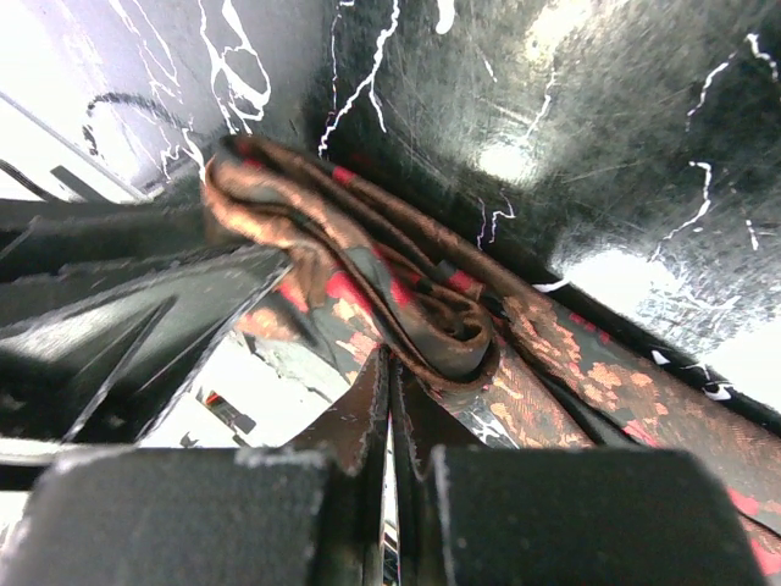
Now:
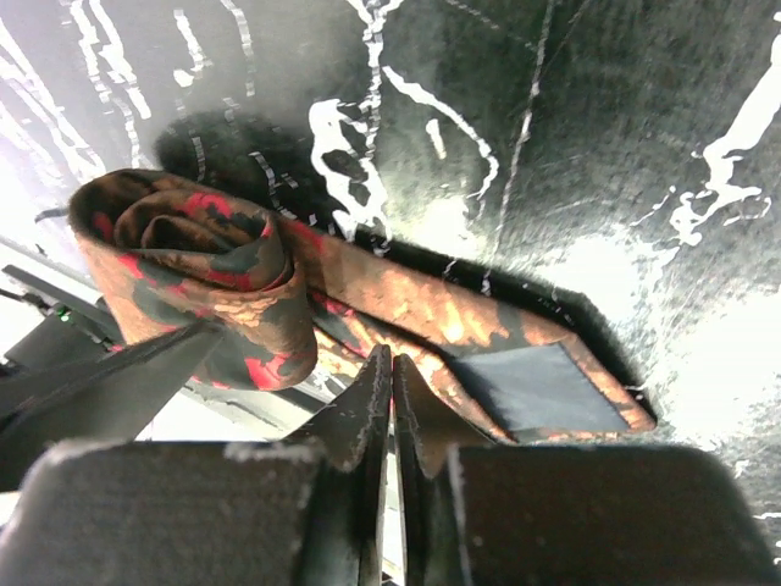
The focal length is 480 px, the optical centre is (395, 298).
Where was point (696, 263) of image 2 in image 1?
out of view
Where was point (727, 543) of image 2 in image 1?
on the gripper
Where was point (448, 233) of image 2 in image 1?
out of view
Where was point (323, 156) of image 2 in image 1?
out of view
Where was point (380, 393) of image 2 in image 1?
on the gripper
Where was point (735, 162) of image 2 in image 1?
out of view
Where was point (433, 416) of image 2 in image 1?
on the gripper
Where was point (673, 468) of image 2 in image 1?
on the gripper
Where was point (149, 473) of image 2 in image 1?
on the gripper
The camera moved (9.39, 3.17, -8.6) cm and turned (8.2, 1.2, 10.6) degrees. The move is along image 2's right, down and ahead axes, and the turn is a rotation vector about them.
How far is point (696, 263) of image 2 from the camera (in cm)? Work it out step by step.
In image 1: out of view, so can't triangulate
Estimated depth ≈ 11.8 cm
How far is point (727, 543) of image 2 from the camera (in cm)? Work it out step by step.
In image 1: it moves with the camera, so can't triangulate
Estimated depth ≈ 3.0 cm
